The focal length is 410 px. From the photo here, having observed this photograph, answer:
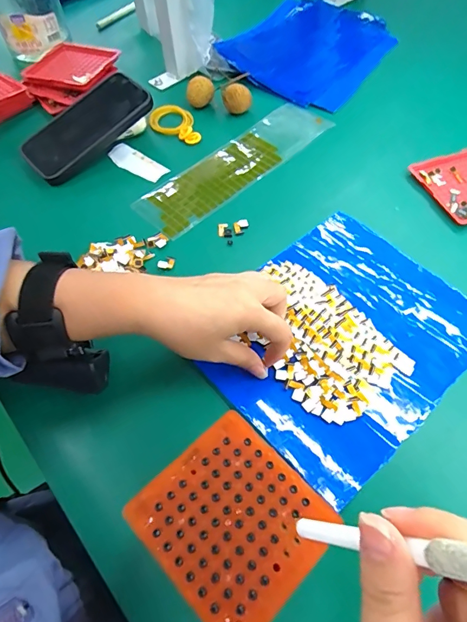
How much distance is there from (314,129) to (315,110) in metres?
0.05

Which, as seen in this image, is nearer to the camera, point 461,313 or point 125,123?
point 461,313

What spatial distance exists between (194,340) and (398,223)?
276 millimetres

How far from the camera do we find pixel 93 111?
49.3cm

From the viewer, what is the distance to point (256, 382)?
0.34 metres

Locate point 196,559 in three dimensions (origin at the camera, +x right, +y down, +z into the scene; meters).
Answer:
(-0.019, 0.127, 0.209)

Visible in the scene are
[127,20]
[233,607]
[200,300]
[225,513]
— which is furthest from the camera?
[127,20]

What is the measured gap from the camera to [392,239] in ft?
1.40

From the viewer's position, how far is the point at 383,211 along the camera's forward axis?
44.8 cm

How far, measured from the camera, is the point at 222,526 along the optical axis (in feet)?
0.71

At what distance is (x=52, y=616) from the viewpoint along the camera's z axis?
23.4 cm

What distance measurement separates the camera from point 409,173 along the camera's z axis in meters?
0.48

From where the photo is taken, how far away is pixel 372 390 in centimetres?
33.1

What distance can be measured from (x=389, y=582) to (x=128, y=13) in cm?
82.6

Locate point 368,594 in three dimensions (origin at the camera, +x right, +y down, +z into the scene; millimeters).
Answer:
(44, 94, 135)

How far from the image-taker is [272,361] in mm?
337

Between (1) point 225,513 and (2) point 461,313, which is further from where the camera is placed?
(2) point 461,313

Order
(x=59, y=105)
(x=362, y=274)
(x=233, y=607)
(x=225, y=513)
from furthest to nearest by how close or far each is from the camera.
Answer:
(x=59, y=105), (x=362, y=274), (x=225, y=513), (x=233, y=607)

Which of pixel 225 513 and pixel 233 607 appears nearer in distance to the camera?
pixel 233 607

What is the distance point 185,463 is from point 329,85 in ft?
1.83

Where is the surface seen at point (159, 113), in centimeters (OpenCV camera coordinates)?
(-9.7, -25.9, 53.8)

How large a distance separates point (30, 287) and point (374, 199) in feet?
1.20

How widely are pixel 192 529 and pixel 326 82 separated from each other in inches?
23.40
